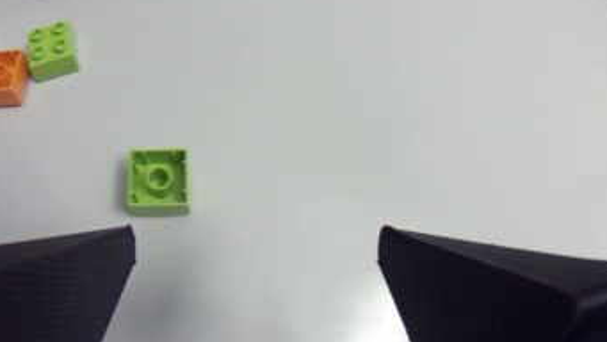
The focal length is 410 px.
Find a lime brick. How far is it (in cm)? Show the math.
Position in the image: (159, 180)
Edges: (127, 181), (186, 181)
Size in the image = 186 − 127 = 59 px
Actual size ≈ 3.2 cm
Depth = focal length × actual size ÷ size in the image = 410 × 3.2 ÷ 59 = 22.2 cm
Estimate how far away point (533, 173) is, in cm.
25.9
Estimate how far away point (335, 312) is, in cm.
20.3
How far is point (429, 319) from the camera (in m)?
0.075
